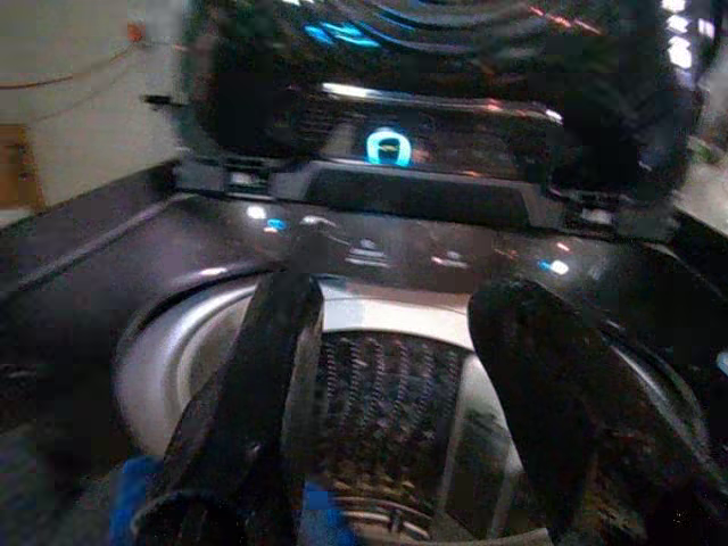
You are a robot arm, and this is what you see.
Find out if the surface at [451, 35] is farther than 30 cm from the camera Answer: yes
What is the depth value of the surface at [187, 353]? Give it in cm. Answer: 42.4 cm
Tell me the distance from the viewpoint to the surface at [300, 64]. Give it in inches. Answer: 15.9 in
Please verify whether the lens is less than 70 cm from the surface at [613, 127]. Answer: yes
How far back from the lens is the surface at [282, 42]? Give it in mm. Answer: 395 mm
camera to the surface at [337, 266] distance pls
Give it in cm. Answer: 47.3 cm
